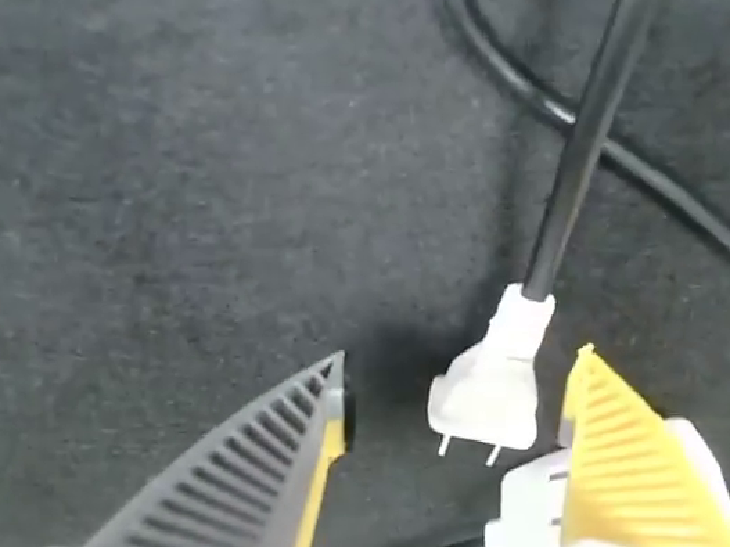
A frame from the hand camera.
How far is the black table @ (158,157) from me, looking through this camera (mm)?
119 mm

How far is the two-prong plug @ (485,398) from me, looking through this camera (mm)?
135 mm

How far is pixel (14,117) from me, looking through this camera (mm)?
117 mm

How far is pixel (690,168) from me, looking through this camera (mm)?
113 mm

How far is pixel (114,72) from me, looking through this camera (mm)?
111 mm

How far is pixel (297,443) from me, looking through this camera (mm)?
102 mm

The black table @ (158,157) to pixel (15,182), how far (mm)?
30 mm

